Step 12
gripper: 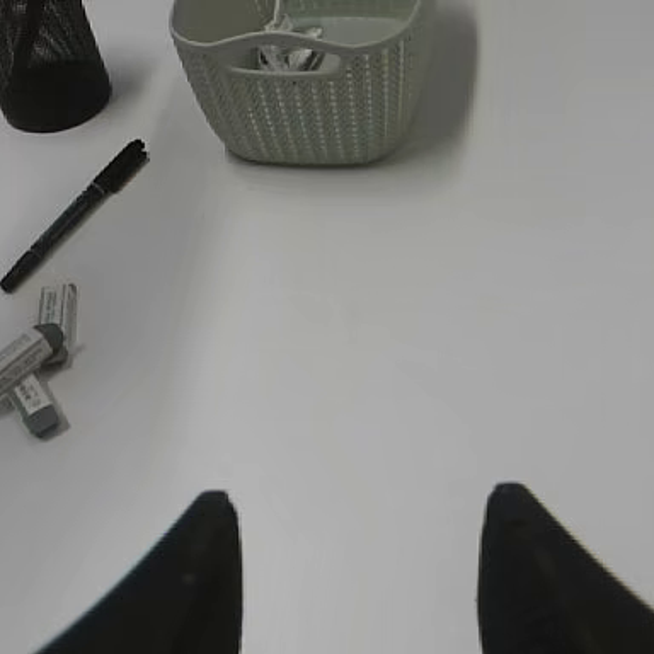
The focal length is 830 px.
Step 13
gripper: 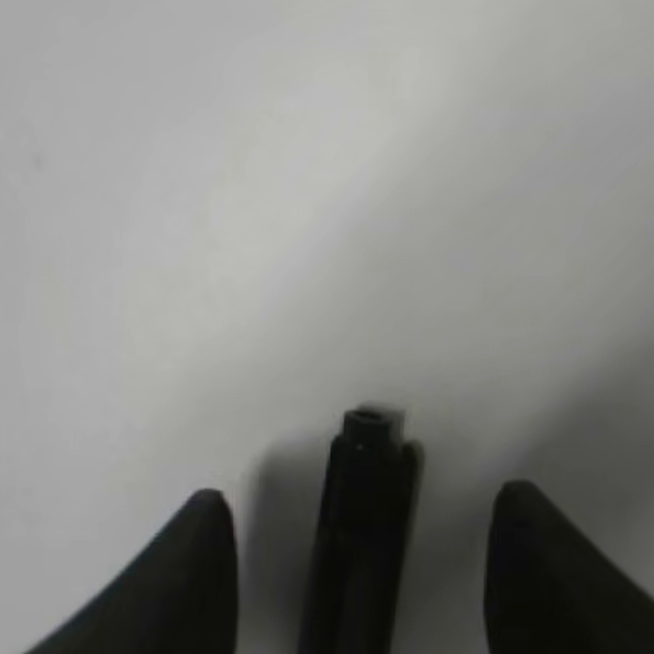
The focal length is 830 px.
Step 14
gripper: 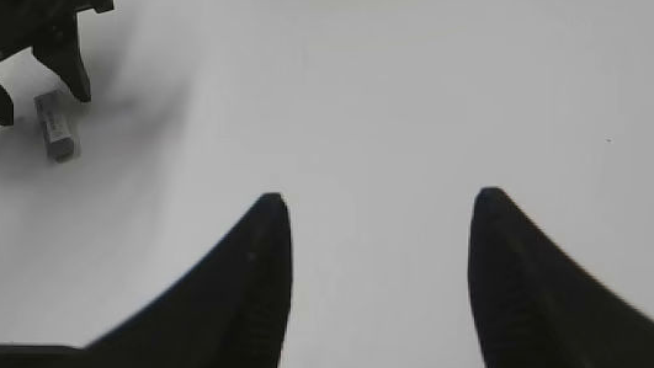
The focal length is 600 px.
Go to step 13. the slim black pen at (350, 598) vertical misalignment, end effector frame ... down by 1.1 centimeters
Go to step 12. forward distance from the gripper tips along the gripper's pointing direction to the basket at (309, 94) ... 40.5 centimeters
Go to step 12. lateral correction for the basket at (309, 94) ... left
